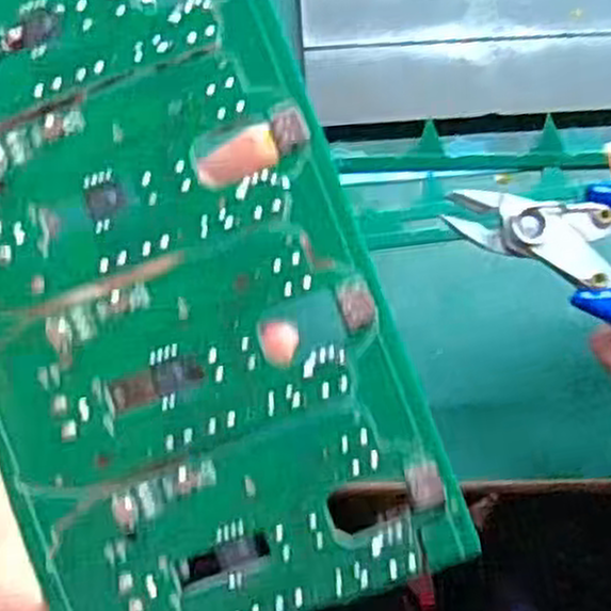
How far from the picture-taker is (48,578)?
0.777ft

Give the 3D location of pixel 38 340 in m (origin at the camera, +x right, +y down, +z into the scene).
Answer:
(-0.068, 0.008, 0.233)

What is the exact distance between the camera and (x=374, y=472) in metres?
0.222

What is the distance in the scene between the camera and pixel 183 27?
218mm

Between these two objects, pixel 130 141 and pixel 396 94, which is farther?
pixel 396 94

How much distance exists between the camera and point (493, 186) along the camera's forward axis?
330 mm

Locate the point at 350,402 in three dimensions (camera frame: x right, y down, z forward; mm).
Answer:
(12, 24, 222)

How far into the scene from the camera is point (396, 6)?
1.116 ft

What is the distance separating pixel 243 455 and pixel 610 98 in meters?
0.207

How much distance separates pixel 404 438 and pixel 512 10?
0.662 ft

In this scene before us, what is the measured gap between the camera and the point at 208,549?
0.757 feet

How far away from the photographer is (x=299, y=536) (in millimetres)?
227

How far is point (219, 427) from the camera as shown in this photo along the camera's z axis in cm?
22.7

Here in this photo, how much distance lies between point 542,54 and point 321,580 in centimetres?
21.9

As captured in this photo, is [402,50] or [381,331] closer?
[381,331]

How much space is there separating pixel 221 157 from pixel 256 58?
27mm

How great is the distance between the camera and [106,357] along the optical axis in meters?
0.230

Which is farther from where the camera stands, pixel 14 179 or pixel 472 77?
pixel 472 77

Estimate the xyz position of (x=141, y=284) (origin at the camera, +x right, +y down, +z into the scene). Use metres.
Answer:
(-0.042, -0.006, 0.227)

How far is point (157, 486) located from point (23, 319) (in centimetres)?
5.5

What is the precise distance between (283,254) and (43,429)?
7.7 cm
